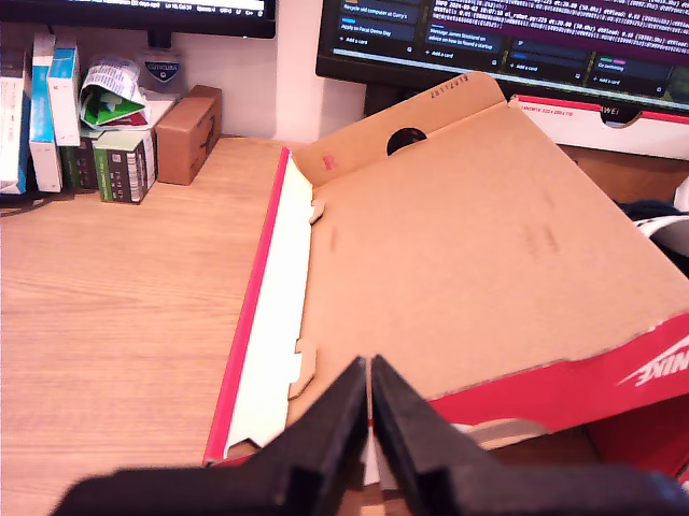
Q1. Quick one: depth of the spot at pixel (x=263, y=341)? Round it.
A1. about 0.28m

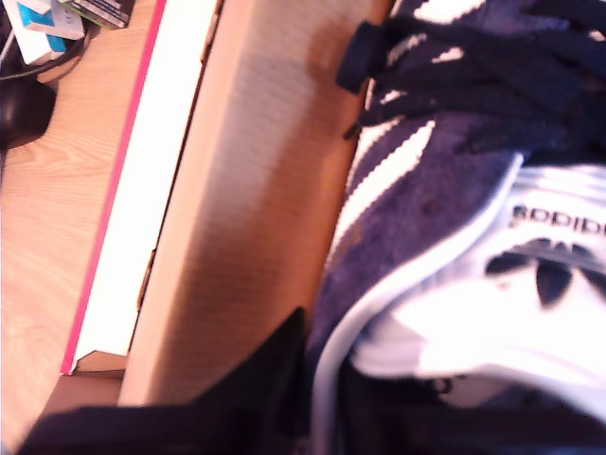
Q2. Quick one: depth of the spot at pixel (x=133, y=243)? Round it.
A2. about 0.32m

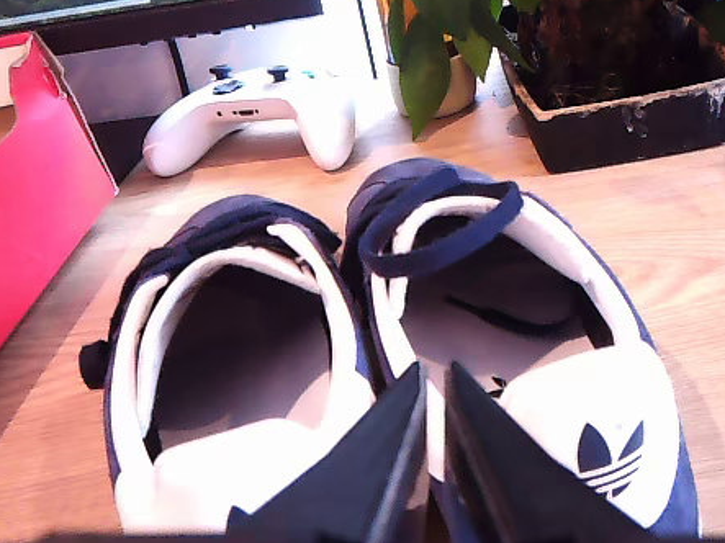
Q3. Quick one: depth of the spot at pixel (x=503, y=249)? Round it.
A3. about 0.26m

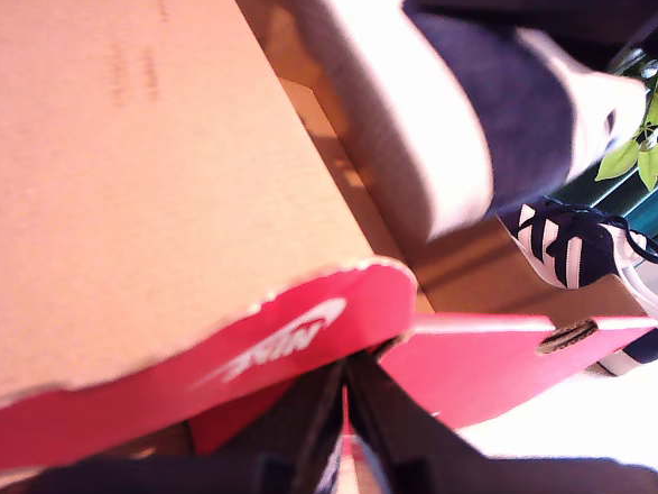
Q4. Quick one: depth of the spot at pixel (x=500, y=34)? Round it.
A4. about 0.19m

